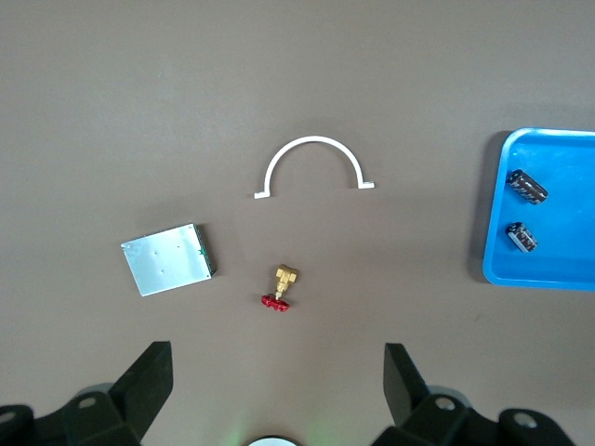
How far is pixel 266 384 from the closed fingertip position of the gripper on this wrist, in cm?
58.4

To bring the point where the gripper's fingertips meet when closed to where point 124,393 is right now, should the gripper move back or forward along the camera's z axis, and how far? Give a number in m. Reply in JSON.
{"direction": "back", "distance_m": 0.050}

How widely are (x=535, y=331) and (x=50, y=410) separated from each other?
950mm

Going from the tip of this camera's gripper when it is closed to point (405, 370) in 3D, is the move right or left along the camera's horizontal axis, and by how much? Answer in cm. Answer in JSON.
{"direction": "right", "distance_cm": 4.7}

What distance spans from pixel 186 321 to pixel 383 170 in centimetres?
44.9

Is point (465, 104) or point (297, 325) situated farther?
point (297, 325)

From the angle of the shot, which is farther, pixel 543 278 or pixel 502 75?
pixel 543 278

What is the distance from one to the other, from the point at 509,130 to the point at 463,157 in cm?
8.5

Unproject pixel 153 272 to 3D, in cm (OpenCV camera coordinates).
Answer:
(-24.9, 7.8, 61.0)

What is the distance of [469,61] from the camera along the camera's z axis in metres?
0.57

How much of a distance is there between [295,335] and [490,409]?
41.2 cm

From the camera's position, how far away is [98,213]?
628 millimetres

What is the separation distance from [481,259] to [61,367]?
813 millimetres

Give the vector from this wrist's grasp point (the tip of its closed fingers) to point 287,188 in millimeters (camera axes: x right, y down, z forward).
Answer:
(-11, -128, 451)

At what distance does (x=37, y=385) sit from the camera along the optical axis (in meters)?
0.70

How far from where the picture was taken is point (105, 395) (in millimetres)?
108

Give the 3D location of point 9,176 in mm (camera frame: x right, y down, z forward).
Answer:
(-501, -88, 615)

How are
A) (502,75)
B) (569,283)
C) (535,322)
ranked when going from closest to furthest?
(502,75) → (569,283) → (535,322)

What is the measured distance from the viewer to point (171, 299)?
660mm

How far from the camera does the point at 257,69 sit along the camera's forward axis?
0.58 m

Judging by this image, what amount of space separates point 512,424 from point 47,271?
759mm

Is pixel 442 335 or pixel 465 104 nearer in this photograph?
pixel 465 104

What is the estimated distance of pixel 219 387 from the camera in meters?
0.69

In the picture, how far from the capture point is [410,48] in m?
0.57

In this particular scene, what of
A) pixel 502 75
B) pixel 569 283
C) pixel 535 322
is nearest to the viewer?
pixel 502 75

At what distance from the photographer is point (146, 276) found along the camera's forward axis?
2.005ft

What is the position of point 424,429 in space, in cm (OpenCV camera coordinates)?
(3.2, 5.2, 9.2)
